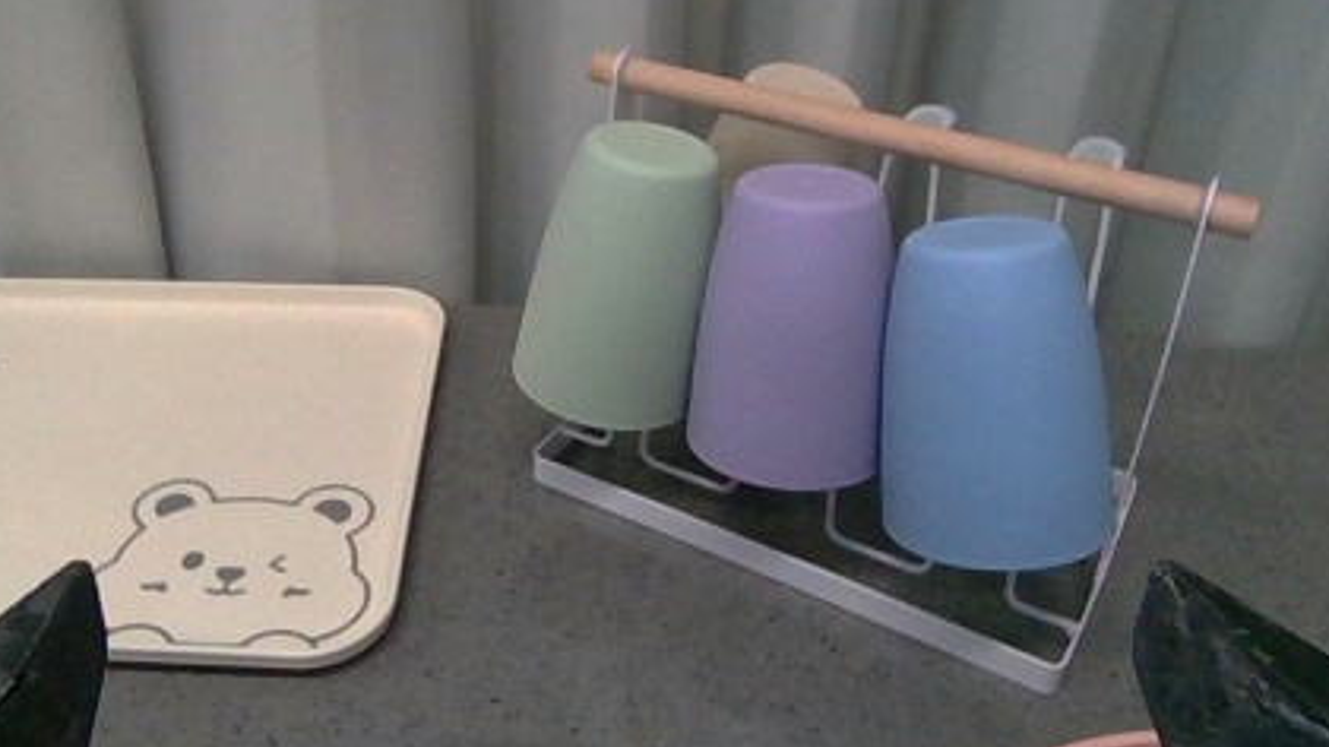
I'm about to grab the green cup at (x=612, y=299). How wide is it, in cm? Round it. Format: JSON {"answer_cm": 7}
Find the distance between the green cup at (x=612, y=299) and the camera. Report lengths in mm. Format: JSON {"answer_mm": 480}
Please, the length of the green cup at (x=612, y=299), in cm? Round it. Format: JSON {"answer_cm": 12}
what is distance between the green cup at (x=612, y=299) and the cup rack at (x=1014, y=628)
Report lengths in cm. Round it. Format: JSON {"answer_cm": 19}
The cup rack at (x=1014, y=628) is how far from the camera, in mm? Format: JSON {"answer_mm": 467}
